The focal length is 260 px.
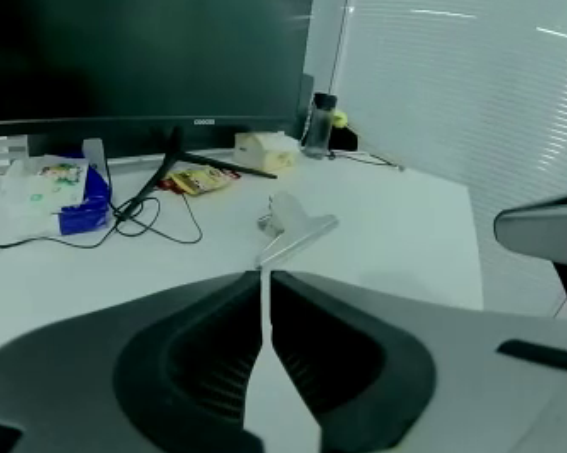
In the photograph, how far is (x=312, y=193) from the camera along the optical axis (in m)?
0.505

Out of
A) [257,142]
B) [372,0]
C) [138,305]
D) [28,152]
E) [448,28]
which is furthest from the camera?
[372,0]

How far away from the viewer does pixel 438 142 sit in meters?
0.831

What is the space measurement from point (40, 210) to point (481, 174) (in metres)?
1.121

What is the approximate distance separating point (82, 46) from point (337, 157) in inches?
30.20

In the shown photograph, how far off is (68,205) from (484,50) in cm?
115.5

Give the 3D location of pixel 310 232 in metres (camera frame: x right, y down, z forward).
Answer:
(0.037, 0.009, 0.352)

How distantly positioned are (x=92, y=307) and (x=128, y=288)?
0.036 meters

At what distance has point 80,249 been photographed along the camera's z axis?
22.8 cm

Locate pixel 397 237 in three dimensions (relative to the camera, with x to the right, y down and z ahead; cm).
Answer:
(18.3, 2.3, 40.8)

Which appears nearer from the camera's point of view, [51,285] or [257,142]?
[51,285]

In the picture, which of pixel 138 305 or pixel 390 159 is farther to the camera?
pixel 390 159

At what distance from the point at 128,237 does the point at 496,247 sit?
110.4cm

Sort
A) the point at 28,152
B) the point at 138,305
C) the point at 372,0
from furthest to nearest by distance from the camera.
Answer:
the point at 372,0 → the point at 28,152 → the point at 138,305

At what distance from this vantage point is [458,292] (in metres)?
0.303

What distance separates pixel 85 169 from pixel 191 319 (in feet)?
1.162

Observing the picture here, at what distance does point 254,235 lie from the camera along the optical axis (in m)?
0.338

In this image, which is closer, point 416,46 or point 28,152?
point 28,152

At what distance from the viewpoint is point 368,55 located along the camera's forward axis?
0.851 meters

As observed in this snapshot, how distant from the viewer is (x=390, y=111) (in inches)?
34.93

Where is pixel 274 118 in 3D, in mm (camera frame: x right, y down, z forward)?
(-18, -242, 541)

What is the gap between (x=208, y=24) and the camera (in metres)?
0.300

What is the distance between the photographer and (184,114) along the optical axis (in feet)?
1.147
